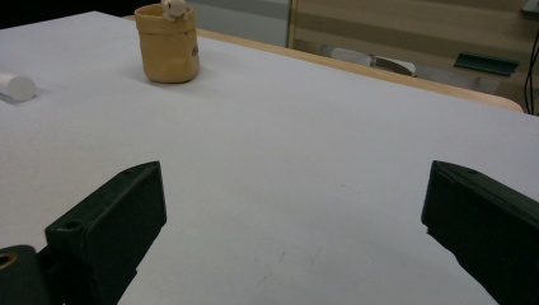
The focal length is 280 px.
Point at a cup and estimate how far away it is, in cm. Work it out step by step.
Location: (168, 43)
Endpoints: (141, 47), (196, 37)
Size in the image = sqrt((196 - 141)^2 + (47 - 37)^2) = 56 px
Real size: about 6.5 cm
Depth = focal length * real size / size in the image = 280 * 6.5 / 56 = 32.5 cm
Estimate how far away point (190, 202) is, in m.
0.201
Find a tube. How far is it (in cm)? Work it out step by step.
Location: (15, 87)
Endpoints: (15, 101), (19, 75)
Size in the image = sqrt((19 - 15)^2 + (101 - 75)^2) = 26 px
Real size: about 2.9 cm
Depth = focal length * real size / size in the image = 280 * 2.9 / 26 = 31.2 cm
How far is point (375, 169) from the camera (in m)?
0.239
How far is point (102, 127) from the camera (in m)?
0.267
